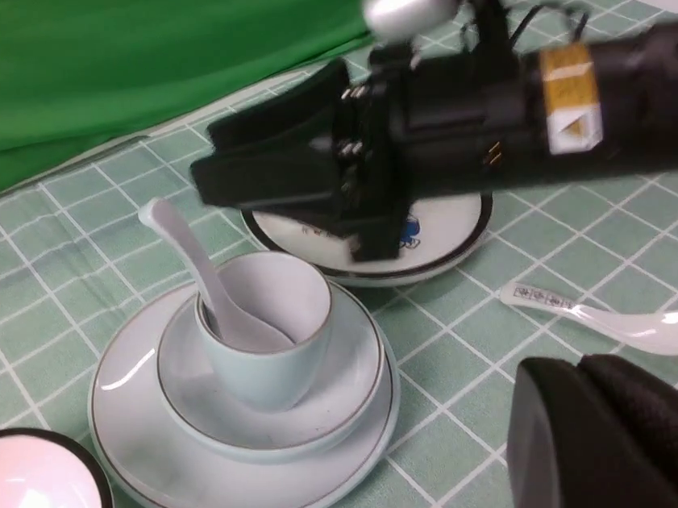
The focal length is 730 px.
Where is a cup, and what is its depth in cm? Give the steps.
Location: (279, 289)
Opposite edges: (263, 251), (263, 411)
Size in pixels = 411 - 251 = 160 px
Actual size ≈ 8.9 cm
Distance = focal length * actual size / size in pixels = 730 * 8.9 / 160 = 40.6 cm
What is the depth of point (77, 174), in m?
0.620
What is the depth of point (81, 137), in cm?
63.2
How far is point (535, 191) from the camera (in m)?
0.584
